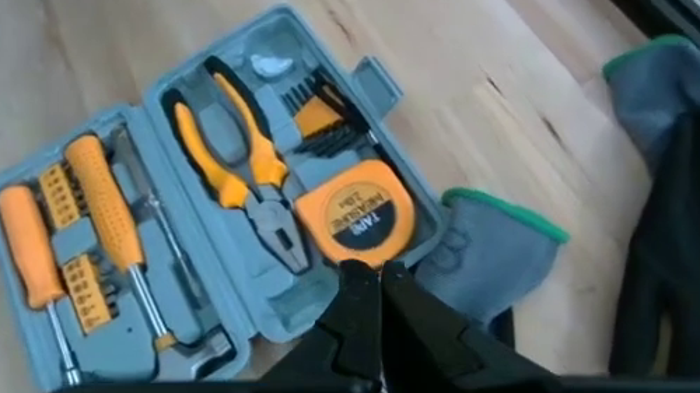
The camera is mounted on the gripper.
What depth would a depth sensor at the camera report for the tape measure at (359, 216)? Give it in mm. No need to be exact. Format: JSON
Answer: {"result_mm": 254}
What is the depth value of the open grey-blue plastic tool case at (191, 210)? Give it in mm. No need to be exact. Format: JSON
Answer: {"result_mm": 278}
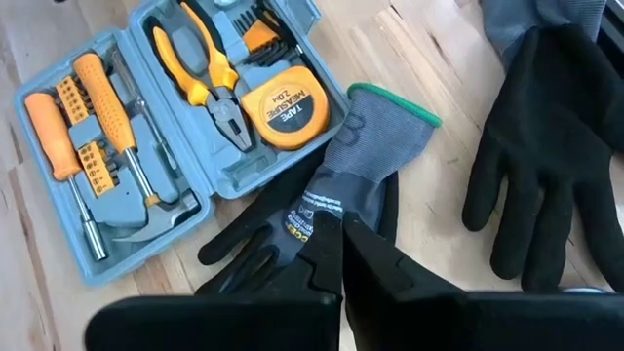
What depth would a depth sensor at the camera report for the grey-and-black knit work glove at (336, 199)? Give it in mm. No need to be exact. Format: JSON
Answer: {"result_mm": 230}
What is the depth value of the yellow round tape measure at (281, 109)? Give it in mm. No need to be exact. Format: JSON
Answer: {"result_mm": 240}
